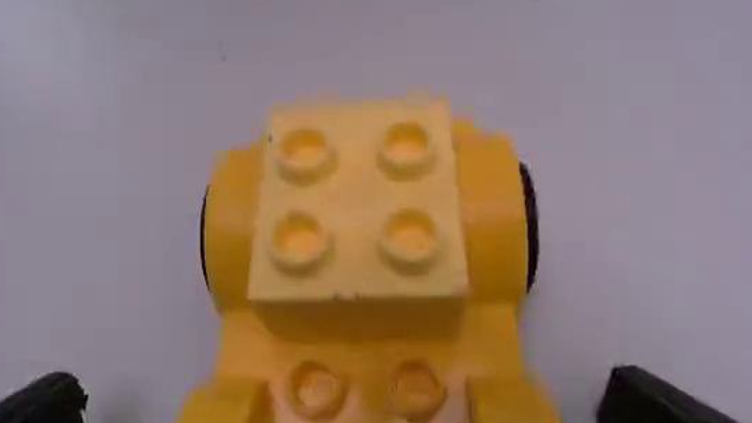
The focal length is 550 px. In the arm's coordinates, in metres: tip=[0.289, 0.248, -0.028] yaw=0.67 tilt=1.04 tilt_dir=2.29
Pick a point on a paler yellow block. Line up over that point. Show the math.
Paler yellow block: pixel (353, 202)
Where the gripper would land: (345, 401)
Gap right in the picture ≈ 0.004 m
Gap up in the picture ≈ 0.025 m
Picture right, in the arm's axes = (cos(yaw), sin(yaw)) = (cos(0.67), sin(0.67)) = (0.784, 0.621)
Picture up, in the arm's axes = (-sin(yaw), cos(yaw)) = (-0.621, 0.784)
Move = gap right × picture right + gap up × picture up = 0.004 × (0.784, 0.621) + 0.025 × (-0.621, 0.784) = (-0.012, 0.022) m
New position = tip + move = (0.289, 0.248) + (-0.012, 0.022) = (0.277, 0.270) m
Distance to move = √((-0.012)² + 0.022²) = 0.025 m
Lined up before moving (within 0.02 m)? 0.025 ≥ 0.02, so no
